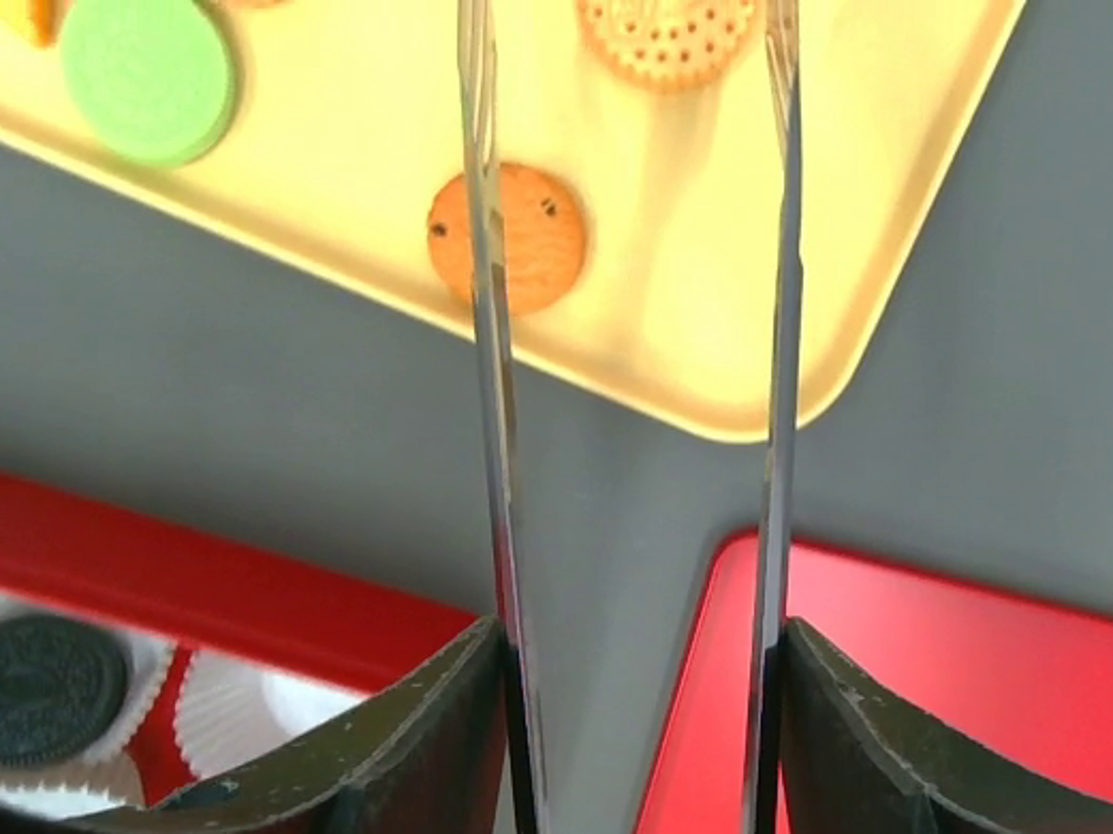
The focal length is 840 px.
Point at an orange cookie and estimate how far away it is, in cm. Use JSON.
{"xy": [665, 43], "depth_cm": 22.0}
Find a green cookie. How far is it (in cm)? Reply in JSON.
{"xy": [146, 63], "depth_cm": 21.5}
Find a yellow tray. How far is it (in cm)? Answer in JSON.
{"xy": [336, 155], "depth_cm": 22.8}
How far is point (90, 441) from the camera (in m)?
0.246
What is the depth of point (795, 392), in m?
0.243
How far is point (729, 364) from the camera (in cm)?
24.4
